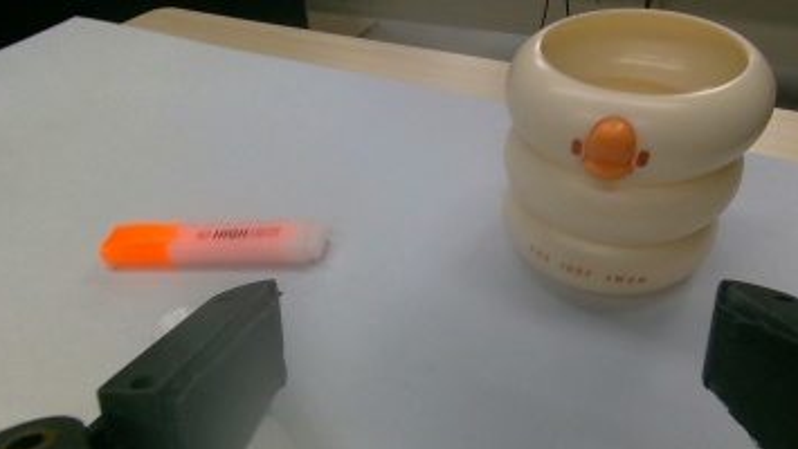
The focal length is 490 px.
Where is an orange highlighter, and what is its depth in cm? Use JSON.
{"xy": [275, 241], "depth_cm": 25.1}
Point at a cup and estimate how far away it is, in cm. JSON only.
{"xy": [630, 70], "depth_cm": 22.5}
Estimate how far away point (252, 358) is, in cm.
8.1
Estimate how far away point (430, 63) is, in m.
0.455
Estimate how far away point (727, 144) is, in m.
0.171
